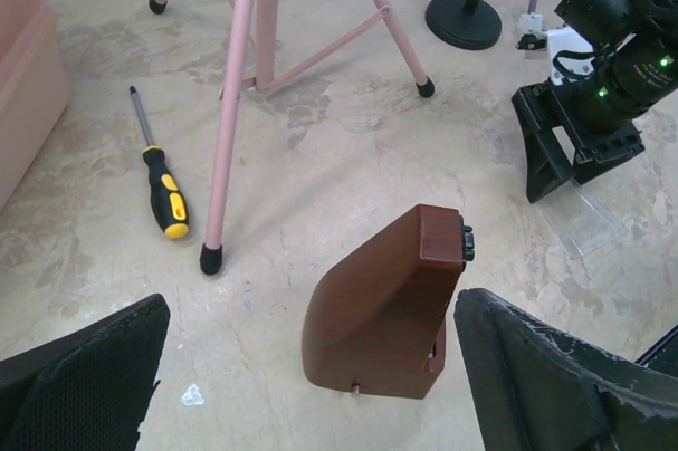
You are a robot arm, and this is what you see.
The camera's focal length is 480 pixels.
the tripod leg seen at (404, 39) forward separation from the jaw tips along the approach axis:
39.7cm
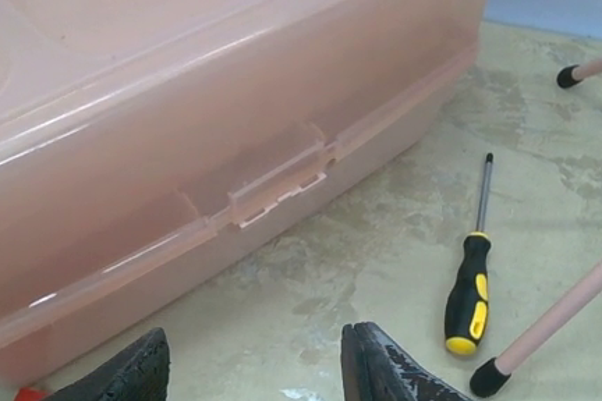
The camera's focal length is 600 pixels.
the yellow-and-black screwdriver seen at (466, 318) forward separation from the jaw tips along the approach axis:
15.8cm
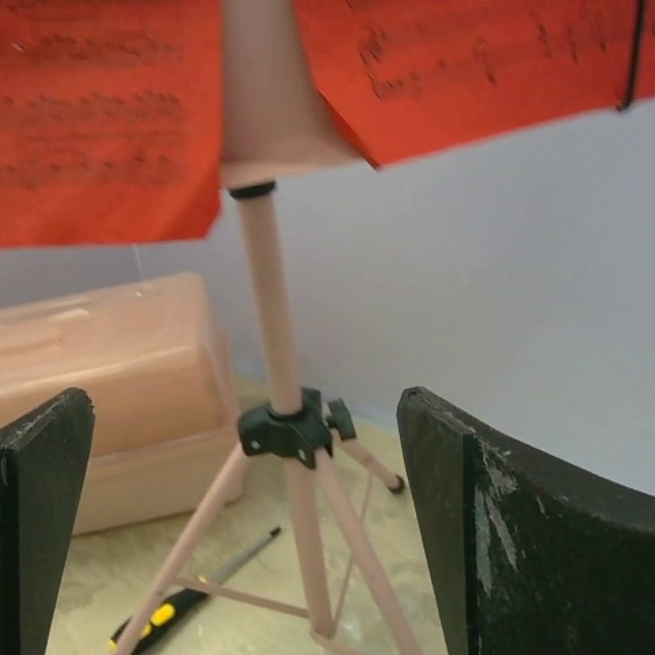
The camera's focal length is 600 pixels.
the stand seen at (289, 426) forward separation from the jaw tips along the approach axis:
9.9cm
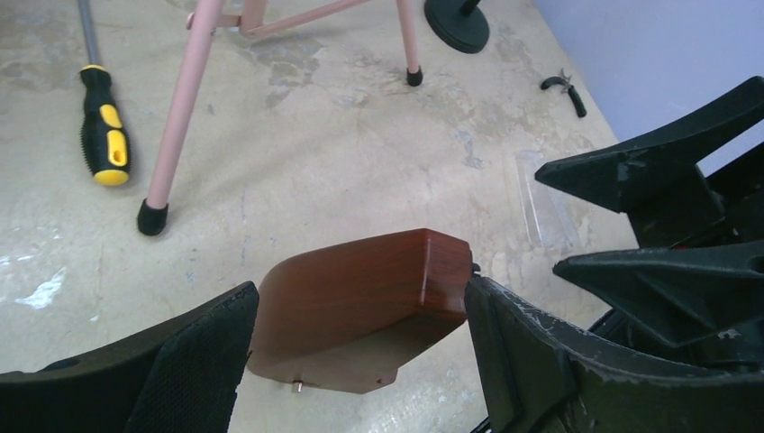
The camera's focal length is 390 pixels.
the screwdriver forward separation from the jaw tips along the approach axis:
15.1cm
